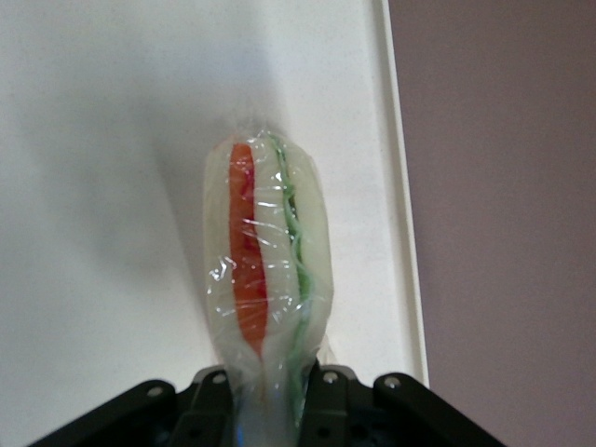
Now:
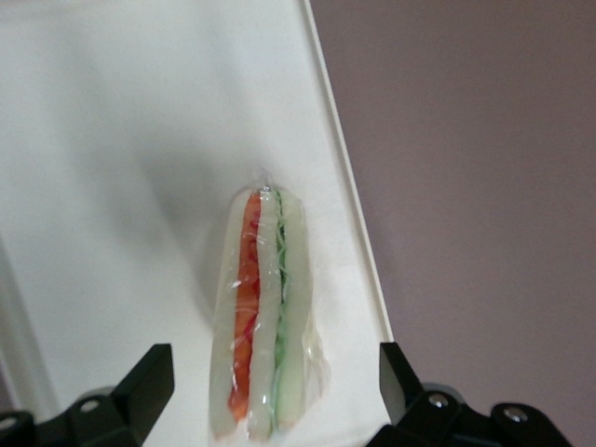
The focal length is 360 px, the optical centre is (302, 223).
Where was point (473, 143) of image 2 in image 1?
[555, 120]
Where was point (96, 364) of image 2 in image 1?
[41, 360]
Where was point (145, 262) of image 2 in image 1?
[115, 232]
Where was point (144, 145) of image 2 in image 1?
[124, 73]
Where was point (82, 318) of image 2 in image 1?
[25, 299]
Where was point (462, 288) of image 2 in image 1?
[513, 300]
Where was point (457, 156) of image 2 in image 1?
[533, 135]
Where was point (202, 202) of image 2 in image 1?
[198, 160]
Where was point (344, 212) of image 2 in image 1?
[382, 192]
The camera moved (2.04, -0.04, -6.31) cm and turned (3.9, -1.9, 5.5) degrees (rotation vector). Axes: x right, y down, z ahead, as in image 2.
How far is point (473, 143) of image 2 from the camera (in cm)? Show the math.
Match in image 1: (555, 120)
Lens distortion: small
With the camera's turn undone = (555, 120) rotated by (-3.9, 1.9, -5.5) degrees = (558, 120)
Parallax in x = 558 - 473 = 85 px
Pixels from centre = 558 - 302 = 256 px
Depth = (focal length × move right - pixels from centre × move ahead) / parallax = (360 × 2.04 - 256 × (-6.31)) / 85 = (734.4 - (-1615.36)) / 85 = 2349.76 / 85 = 27.6 cm
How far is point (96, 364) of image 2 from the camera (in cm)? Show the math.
Match in image 1: (41, 360)
Lens distortion: small
With the camera's turn undone = (41, 360) rotated by (-3.9, 1.9, -5.5) degrees = (67, 410)
Parallax in y = 410 - 364 = 46 px
Pixels from centre = 410 - 223 = 187 px
Depth = (focal length × move down - pixels from centre × move ahead) / parallax = (360 × (-0.04) - 187 × (-6.31)) / 46 = (-14.4 - (-1179.97)) / 46 = 1165.57 / 46 = 25.3 cm
